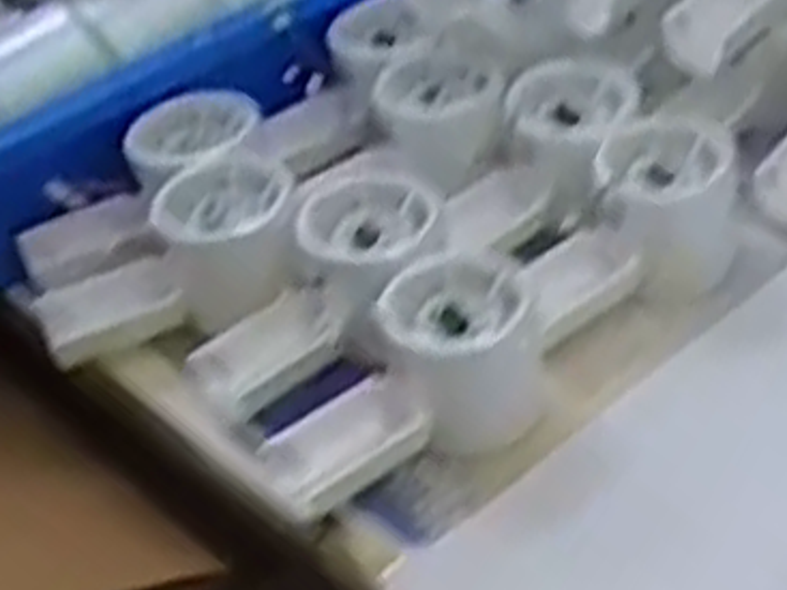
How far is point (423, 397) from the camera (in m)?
0.506
